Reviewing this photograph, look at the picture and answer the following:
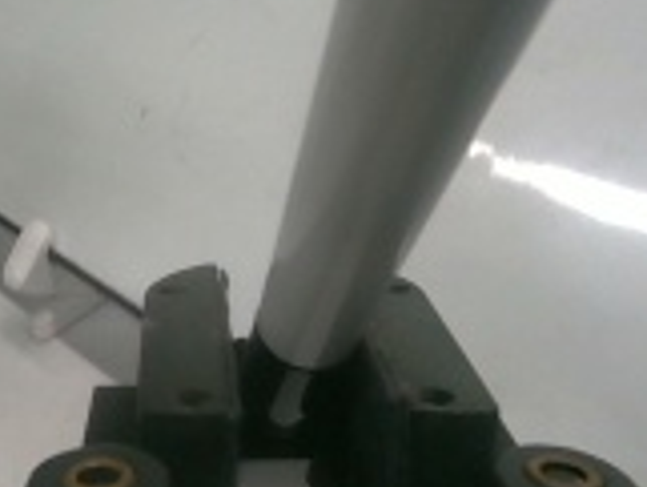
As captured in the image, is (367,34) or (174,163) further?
(174,163)

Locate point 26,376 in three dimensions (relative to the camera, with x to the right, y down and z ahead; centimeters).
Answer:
(-9.4, 4.2, 26.4)

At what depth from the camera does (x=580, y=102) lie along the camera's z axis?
0.185m

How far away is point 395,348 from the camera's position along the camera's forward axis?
86 millimetres

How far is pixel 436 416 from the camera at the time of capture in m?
0.076

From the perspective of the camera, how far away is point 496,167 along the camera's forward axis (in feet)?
0.628

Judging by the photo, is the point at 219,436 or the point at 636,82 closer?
the point at 219,436

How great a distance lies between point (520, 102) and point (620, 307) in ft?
0.158

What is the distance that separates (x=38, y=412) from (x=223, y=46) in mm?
120

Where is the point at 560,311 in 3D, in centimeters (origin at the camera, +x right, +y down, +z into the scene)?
(4.5, 1.4, 17.7)

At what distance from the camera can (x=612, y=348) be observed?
17.1cm

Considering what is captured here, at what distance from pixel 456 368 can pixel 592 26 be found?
125 millimetres

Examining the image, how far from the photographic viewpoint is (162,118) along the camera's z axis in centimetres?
24.7

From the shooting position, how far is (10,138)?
284mm

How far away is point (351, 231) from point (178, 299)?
0.036 m

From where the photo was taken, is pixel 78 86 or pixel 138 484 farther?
pixel 78 86

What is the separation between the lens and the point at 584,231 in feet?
0.586

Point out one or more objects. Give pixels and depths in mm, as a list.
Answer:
- marker [436, 66]: 52 mm
